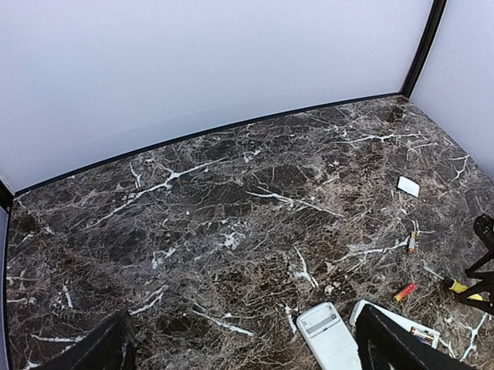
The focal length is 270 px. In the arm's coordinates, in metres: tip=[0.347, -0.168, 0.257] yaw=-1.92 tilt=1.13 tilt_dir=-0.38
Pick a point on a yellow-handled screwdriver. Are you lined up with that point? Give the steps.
Yellow-handled screwdriver: pixel (453, 285)
Going straight down, the gripper lands at: (233, 360)
Gap right in the picture ≈ 0.359 m
Gap up in the picture ≈ 0.060 m
Picture right, in the arm's axes = (cos(yaw), sin(yaw)) = (cos(-1.92), sin(-1.92)) = (-0.342, -0.940)
Picture up, in the arm's axes = (-sin(yaw), cos(yaw)) = (0.940, -0.342)
Move = gap right * picture right + gap up * picture up = 0.359 * (-0.342, -0.940) + 0.060 * (0.940, -0.342) = (-0.066, -0.358) m
Goal = tip + move = (0.347, -0.168) + (-0.066, -0.358) = (0.281, -0.526) m
Length of the move = sqrt((-0.066)^2 + (-0.358)^2) = 0.364 m
Lined up (within 0.02 m)? 0.364 >= 0.02, so no
